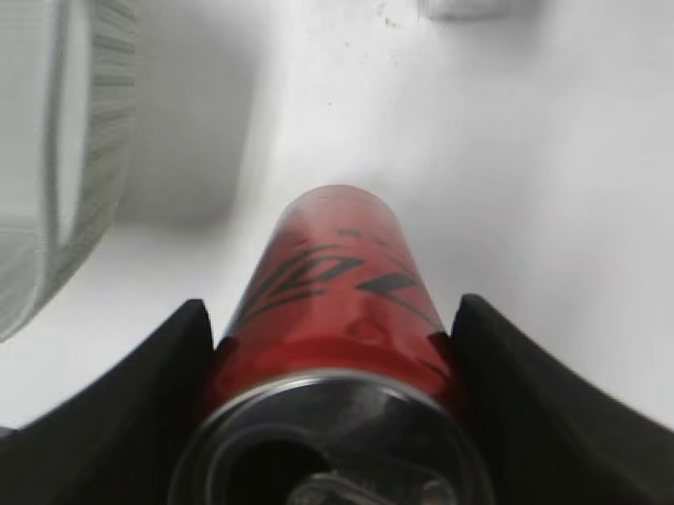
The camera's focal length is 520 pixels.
1. What is the depth value of pixel (394,381) in inches? Return JSON.
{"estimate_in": 3.1}
2. Next, the distance between pixel (280,34) and pixel (561,453). Report lengths in inches. Return JSON.
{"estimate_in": 8.3}
3. Depth estimate for pixel (277,401), please. Report lengths in inches. Return JSON.
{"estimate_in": 3.0}
4. Am I right that pixel (494,36) is closer to the camera than pixel (561,453), or not? Return JSON.
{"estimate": false}
5. Check whether pixel (76,374) lies at a greater depth than pixel (280,34). Return JSON.
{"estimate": true}
6. Let me know the depth of pixel (594,56). Report lengths in inches. Return JSON.
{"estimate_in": 9.2}
